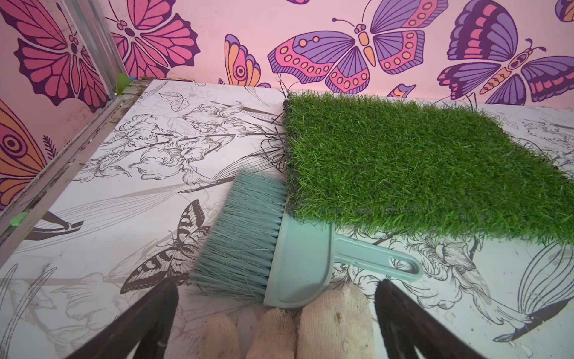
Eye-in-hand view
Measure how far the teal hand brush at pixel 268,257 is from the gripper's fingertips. roughly 8.3 centimeters
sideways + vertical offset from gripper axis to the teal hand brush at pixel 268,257 left by 0.8 centimeters, down by 5.1 centimeters
